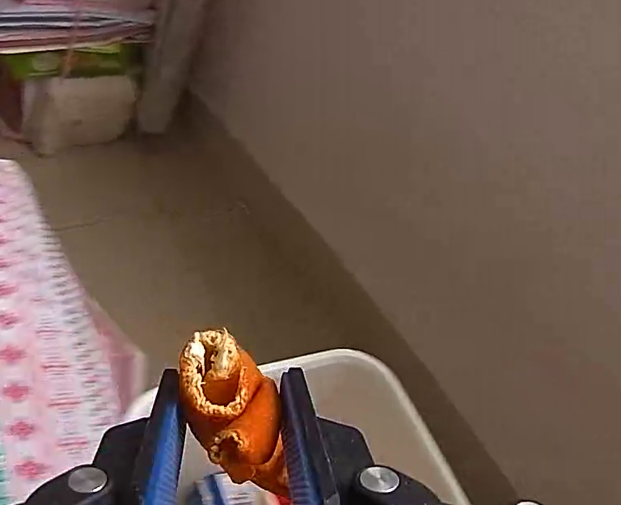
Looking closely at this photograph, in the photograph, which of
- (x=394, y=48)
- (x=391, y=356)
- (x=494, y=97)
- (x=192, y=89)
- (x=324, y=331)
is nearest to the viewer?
(x=494, y=97)

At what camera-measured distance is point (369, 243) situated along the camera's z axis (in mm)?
727

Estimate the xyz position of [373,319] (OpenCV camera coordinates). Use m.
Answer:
(0.095, 0.099, 0.741)

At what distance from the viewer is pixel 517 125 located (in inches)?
20.69

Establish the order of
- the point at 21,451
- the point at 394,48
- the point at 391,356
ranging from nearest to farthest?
1. the point at 21,451
2. the point at 394,48
3. the point at 391,356

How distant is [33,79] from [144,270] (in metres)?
0.423

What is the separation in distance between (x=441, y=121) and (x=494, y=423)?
39.0cm

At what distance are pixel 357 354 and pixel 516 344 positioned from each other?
0.263 metres

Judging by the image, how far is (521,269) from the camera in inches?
21.68

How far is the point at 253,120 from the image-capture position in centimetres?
88.7

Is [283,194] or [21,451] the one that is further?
[283,194]

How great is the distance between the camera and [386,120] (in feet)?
2.187

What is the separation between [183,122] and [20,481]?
900mm

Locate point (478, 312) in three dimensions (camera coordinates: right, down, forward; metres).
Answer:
(0.214, 0.074, 0.602)

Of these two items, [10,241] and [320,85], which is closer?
[10,241]

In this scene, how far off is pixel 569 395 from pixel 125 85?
0.892m

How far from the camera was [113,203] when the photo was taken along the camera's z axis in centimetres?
83.1

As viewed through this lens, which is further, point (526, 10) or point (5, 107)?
point (5, 107)

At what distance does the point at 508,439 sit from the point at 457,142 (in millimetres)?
379

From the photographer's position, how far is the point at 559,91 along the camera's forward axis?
0.476 metres

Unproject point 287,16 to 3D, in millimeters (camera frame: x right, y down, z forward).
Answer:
(-28, -395, 772)

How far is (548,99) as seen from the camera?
488mm

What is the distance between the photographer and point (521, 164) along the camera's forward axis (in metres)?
0.530
